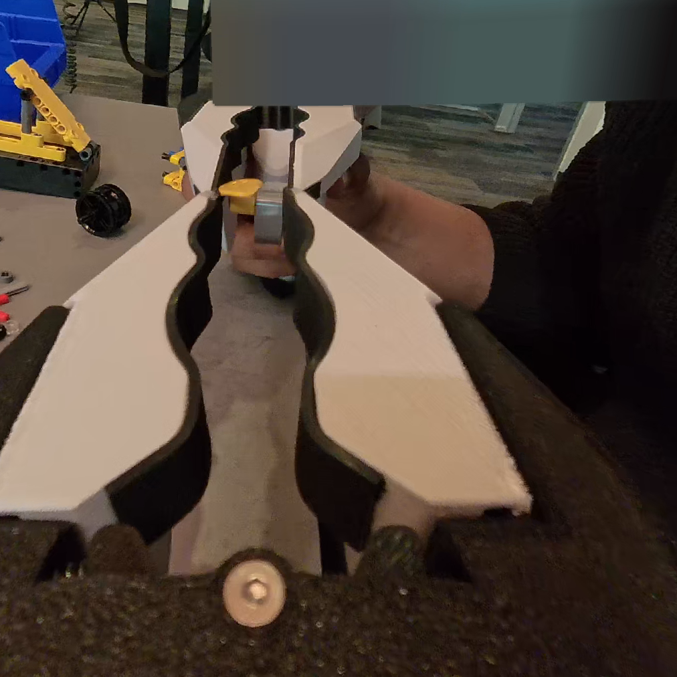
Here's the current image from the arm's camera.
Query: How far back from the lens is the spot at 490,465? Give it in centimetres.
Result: 7.6 centimetres.
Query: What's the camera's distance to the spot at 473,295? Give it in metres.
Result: 0.358 metres.
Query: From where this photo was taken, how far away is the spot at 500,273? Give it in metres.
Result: 0.357 metres.
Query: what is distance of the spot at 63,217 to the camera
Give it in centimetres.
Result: 33.9 centimetres.
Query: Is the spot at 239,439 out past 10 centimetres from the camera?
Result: Yes.
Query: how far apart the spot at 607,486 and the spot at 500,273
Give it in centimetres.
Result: 29.6 centimetres.
